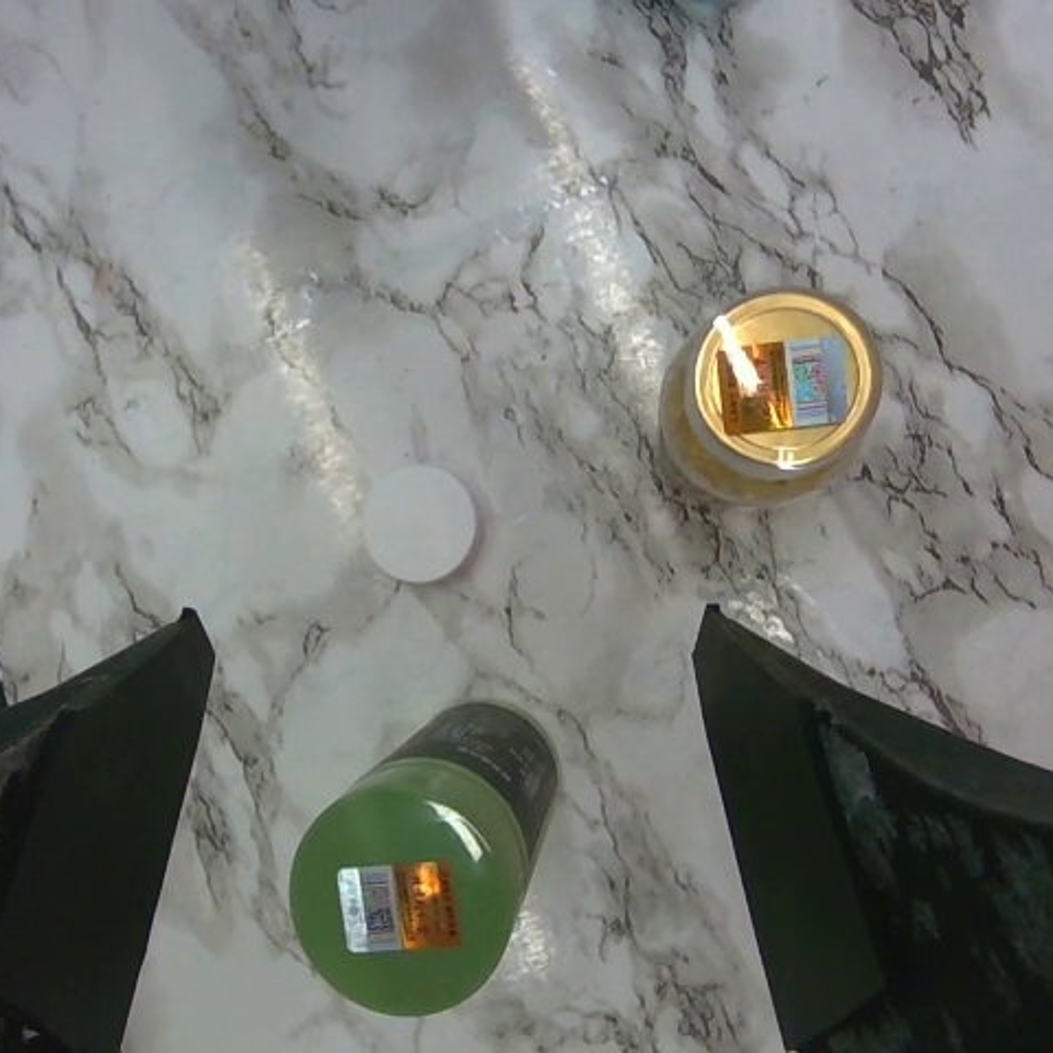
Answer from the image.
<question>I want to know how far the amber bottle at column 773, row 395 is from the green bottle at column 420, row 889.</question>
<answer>Approximately 0.127 m</answer>
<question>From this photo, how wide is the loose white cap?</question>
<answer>Approximately 0.037 m</answer>
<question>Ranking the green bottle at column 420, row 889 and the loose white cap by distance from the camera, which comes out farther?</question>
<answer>The loose white cap</answer>
